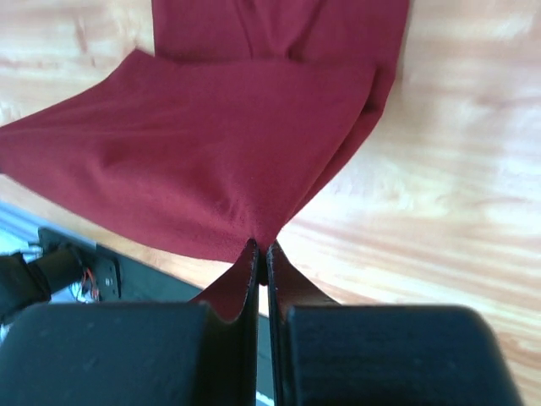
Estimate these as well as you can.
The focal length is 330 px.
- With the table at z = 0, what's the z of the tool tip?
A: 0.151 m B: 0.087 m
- A: 0.151 m
